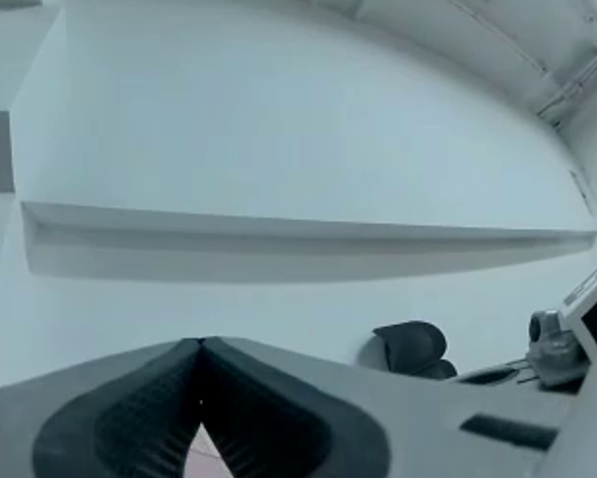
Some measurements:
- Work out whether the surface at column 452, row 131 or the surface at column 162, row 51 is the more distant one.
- The surface at column 452, row 131.
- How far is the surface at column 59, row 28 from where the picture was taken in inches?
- Maybe 21.9in.
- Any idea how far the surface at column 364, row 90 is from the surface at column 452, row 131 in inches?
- 26.1in or so.
